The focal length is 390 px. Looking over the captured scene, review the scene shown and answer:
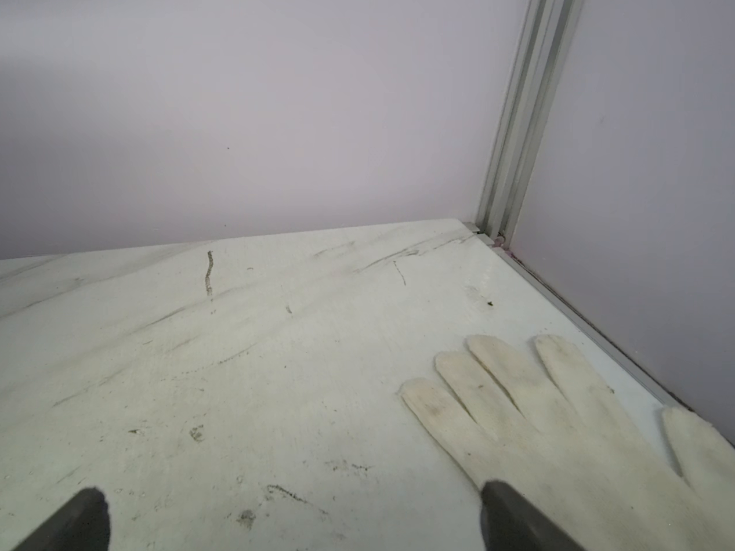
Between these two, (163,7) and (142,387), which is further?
(163,7)

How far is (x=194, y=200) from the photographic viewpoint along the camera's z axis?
15.08 inches

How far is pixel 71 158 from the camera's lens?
0.32 m

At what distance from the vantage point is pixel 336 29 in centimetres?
35.7

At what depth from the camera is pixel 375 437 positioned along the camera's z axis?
0.23 metres

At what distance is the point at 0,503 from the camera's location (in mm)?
162

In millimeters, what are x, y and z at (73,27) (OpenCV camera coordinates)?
(-241, -192, 282)

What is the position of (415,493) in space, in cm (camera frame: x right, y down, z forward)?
(2.2, 10.3, 20.6)

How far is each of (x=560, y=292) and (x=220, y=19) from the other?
0.41 metres

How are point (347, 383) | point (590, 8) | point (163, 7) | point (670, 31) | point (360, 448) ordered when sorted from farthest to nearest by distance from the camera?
point (590, 8) > point (670, 31) > point (163, 7) > point (347, 383) > point (360, 448)

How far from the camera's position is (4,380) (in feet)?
0.71

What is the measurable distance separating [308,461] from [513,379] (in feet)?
0.47

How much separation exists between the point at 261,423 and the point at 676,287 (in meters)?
0.32

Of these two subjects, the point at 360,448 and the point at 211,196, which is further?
the point at 211,196

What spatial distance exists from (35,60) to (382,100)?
314 mm

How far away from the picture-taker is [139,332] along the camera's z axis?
268 mm

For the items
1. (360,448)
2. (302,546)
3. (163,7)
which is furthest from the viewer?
(163,7)

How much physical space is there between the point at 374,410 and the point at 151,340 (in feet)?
0.55

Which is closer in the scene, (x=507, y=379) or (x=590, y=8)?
(x=507, y=379)

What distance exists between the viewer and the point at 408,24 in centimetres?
37.8

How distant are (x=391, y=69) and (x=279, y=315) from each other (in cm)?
25.1

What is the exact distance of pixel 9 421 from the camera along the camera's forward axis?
19.5 cm

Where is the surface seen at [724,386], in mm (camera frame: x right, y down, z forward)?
(238, 72, 323)
